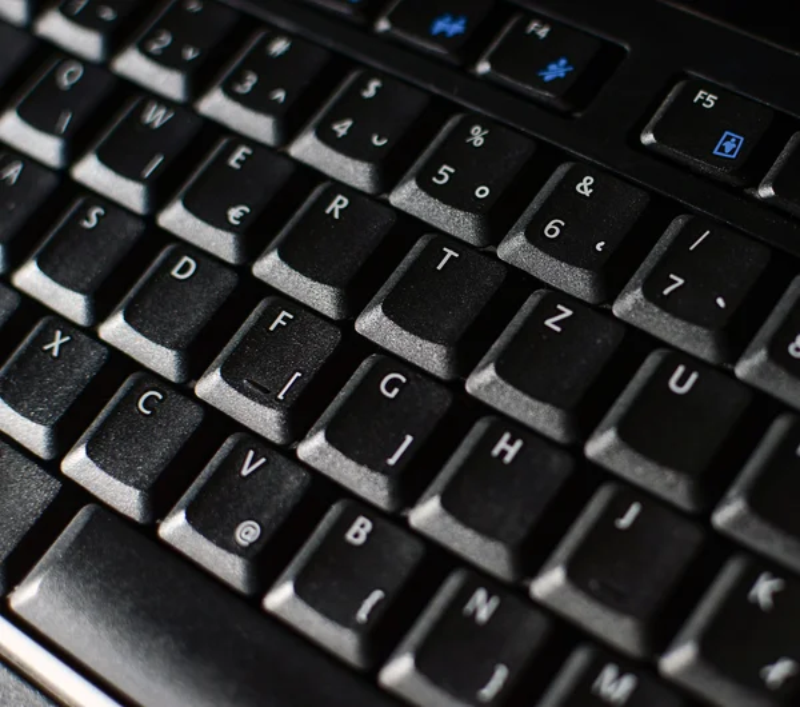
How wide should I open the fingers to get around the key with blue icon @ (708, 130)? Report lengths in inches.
0.5 inches
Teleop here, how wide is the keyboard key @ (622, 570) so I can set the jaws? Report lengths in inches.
0.6 inches
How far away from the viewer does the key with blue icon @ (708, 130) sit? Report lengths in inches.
7.1 inches
